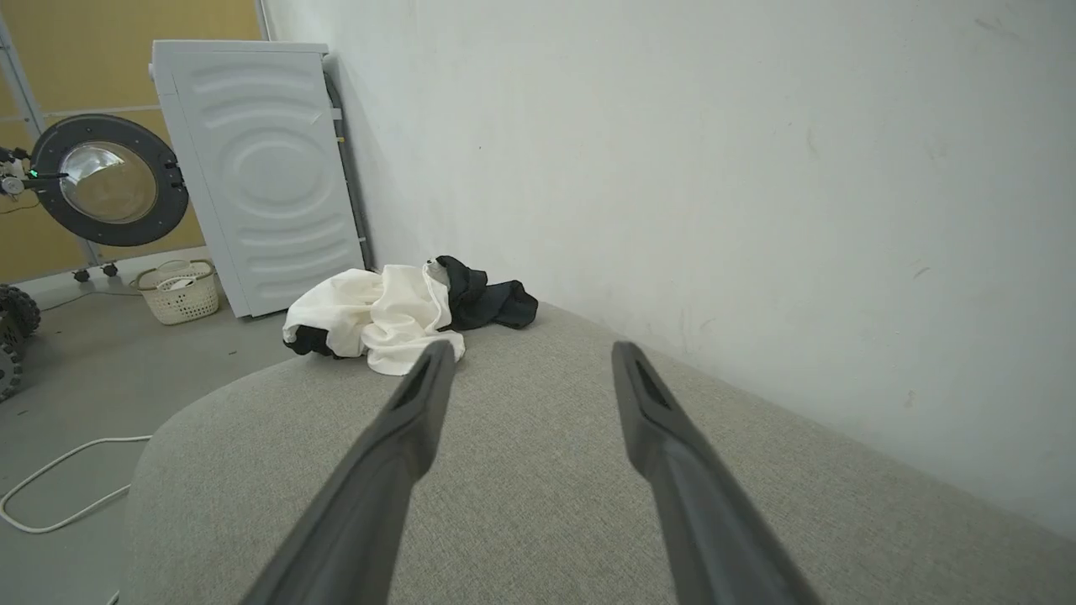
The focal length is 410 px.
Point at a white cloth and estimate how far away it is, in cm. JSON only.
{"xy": [382, 313], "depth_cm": 46.3}
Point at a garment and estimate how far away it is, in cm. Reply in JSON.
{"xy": [498, 303], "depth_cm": 55.4}
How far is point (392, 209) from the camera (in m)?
1.42
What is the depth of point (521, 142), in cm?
76.2
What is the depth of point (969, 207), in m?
0.33
